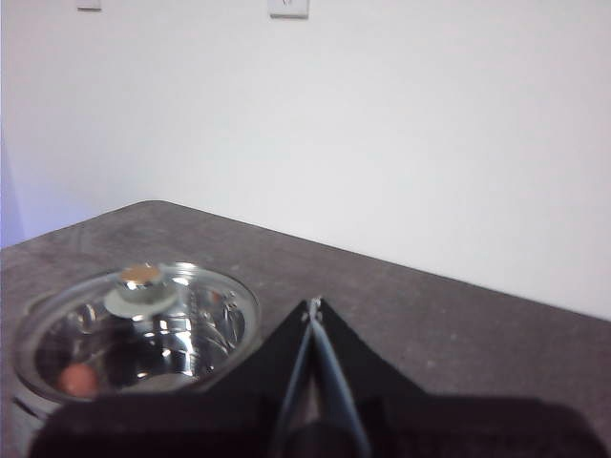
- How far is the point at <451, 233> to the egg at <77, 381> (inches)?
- 25.8 inches
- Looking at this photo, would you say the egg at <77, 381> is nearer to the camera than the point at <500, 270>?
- Yes.
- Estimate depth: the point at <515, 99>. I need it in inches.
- Its depth is about 27.6 inches.
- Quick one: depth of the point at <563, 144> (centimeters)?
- 69.1 centimeters, roughly.
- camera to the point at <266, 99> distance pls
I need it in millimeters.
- 913 millimeters, roughly.
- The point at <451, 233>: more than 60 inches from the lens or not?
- No.
